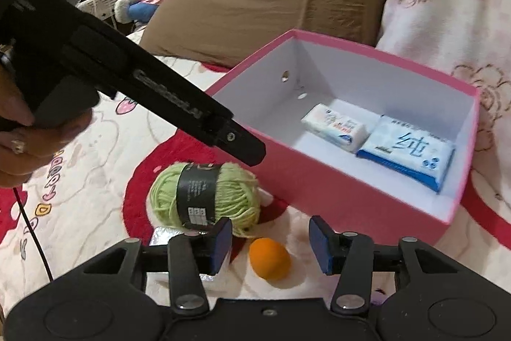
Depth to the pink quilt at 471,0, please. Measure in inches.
around 8.7 inches

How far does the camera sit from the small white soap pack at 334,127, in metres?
around 0.359 metres

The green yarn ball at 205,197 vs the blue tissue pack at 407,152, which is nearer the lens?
the green yarn ball

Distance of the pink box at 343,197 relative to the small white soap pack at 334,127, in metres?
around 0.153 metres

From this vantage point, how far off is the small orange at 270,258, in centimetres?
around 25.1 centimetres

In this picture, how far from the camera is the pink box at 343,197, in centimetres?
around 23.0 centimetres

